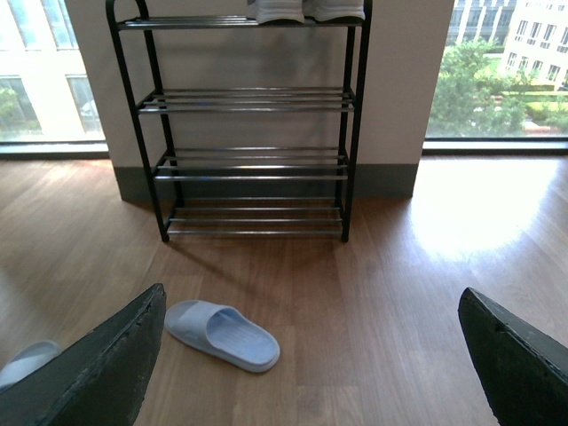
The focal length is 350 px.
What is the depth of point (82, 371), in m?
0.065
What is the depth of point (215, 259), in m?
0.892
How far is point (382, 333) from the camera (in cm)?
70.7
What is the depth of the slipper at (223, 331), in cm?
67.2
